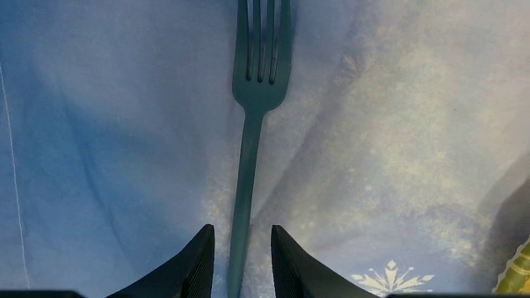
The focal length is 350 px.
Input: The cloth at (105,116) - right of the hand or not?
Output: No
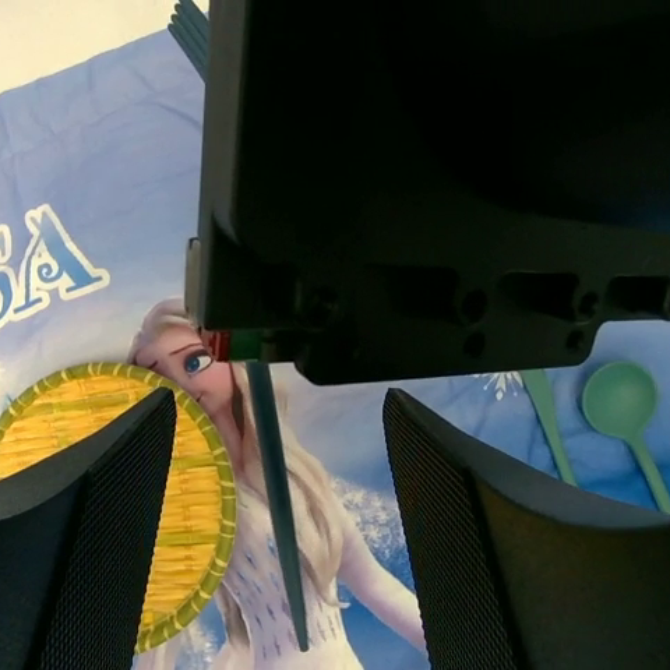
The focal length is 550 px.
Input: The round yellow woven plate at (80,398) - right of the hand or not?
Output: No
